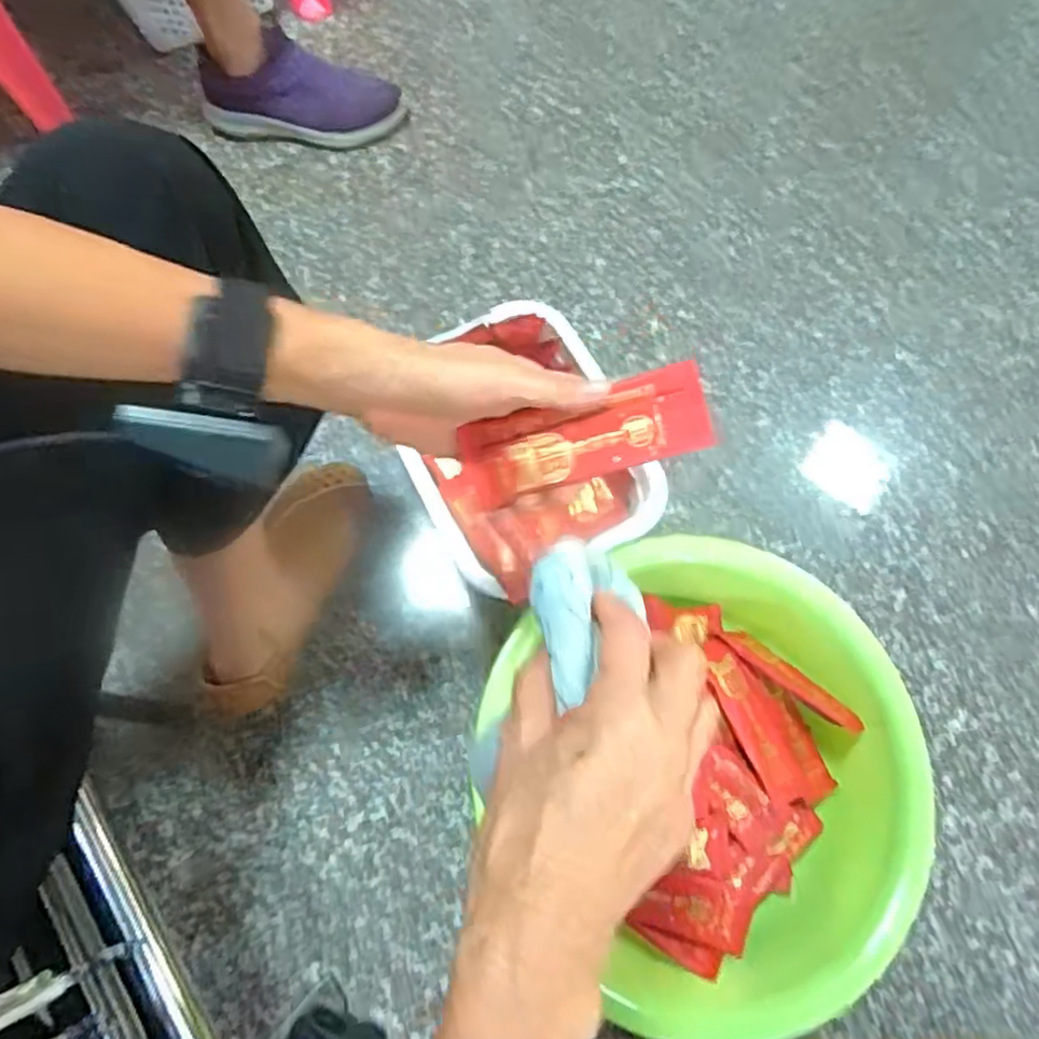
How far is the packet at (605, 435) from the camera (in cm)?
38.4
